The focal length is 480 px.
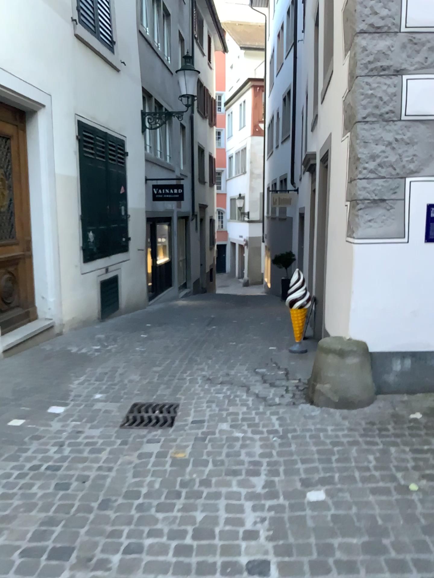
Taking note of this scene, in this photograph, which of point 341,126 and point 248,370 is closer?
point 341,126

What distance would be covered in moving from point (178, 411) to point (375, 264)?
5.98 feet

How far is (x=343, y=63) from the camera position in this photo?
396 cm

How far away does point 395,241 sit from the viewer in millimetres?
3547

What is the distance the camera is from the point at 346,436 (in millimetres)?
3002

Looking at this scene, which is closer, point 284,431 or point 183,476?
point 183,476

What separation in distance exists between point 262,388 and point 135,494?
1.81 metres

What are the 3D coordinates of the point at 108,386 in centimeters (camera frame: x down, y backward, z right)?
(90, -419, -93)

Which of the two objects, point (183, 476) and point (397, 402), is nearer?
point (183, 476)

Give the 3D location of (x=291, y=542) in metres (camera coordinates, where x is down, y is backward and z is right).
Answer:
(1.08, -2.01, 0.31)

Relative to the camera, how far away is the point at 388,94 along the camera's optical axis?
340 cm

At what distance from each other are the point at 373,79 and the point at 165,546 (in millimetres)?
3168

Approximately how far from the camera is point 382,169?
138 inches

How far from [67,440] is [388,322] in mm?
2402

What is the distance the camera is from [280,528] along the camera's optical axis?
2.10m

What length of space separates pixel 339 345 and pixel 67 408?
2.08 metres

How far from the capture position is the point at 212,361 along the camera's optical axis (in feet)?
16.1

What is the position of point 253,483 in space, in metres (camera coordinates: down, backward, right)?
(1.04, -2.50, 0.19)

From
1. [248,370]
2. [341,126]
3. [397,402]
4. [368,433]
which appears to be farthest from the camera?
[248,370]

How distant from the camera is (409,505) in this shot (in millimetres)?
2217

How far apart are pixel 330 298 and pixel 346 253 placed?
40.6 inches

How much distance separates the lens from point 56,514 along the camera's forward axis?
7.36 feet

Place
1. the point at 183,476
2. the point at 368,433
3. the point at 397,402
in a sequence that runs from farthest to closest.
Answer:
the point at 397,402, the point at 368,433, the point at 183,476
